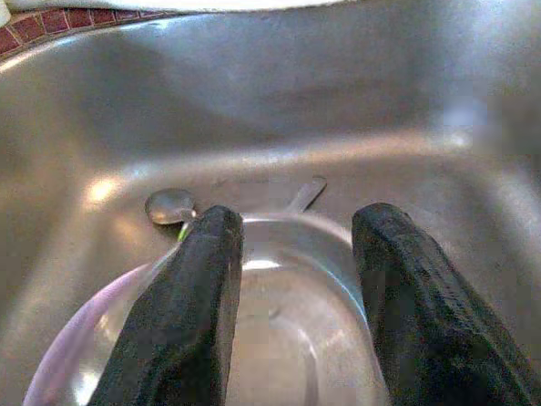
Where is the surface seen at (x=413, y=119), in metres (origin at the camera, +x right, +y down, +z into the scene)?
(0.119, -0.069, 0.305)

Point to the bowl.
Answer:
(279,345)

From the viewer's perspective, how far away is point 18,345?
24.5cm

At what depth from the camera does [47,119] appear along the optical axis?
280 mm

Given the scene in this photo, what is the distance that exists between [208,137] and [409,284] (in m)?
0.28

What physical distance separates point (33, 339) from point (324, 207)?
23.5 cm

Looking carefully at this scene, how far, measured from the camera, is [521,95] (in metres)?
0.25

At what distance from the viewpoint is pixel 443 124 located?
0.981 ft

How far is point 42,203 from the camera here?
29.2 centimetres

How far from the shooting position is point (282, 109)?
0.30 m

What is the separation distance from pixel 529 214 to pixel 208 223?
0.26 meters

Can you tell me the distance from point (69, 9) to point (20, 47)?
46 mm

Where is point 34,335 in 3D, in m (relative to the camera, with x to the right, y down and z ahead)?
(-0.164, 0.092, 0.254)

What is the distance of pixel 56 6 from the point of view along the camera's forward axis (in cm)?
27.3

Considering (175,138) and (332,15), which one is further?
(175,138)

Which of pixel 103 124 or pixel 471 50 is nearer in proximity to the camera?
pixel 471 50

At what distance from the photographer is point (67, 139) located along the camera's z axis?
0.977ft
